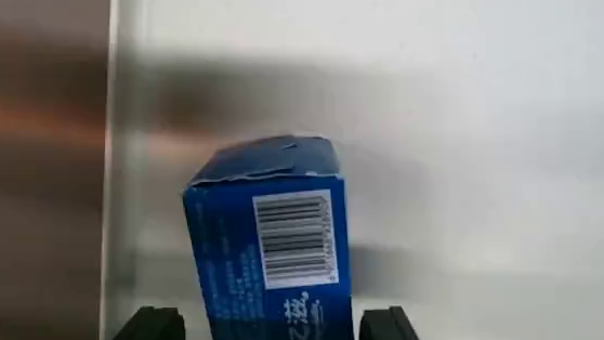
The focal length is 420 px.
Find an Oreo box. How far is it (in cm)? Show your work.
Pixel: (265, 206)
Opposite edges: (204, 297), (350, 286)
Apparent size = √((350 − 204)² + (297 − 286)²) = 146 px
Actual size ≈ 5.1 cm
Distance from the camera = focal length × actual size / apparent size = 420 × 5.1 / 146 = 14.7 cm
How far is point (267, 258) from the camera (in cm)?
14.1
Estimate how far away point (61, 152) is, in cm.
20.0
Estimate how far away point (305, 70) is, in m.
0.18
